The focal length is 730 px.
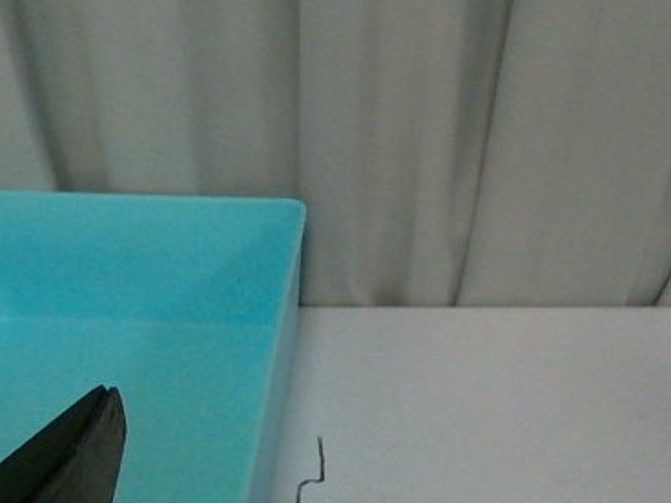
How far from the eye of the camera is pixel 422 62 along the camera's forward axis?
440 millimetres

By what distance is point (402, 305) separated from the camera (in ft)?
1.839

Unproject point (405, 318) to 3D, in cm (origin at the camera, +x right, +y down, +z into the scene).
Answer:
(5.3, 5.0, 55.0)

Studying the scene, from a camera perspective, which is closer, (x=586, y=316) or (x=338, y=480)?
(x=338, y=480)

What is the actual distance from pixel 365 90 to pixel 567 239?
0.615 ft

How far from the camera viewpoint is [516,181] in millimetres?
486

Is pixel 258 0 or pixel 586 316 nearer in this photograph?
pixel 258 0

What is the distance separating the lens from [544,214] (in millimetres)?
503

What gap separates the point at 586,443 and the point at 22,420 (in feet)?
1.139

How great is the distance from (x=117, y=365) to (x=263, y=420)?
0.204 m

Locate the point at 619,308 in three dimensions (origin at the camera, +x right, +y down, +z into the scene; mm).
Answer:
(221, 45, 564)

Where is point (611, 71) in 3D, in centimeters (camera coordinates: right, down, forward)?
(16.7, -10.8, 43.5)

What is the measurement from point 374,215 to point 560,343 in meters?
0.165

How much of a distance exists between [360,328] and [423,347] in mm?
49

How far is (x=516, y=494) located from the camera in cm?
41.2

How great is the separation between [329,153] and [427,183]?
7.1cm

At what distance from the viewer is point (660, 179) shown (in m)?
0.487

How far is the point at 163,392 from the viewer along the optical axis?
47.2 cm

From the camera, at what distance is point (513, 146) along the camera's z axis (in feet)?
1.537

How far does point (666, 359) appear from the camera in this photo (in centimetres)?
51.3
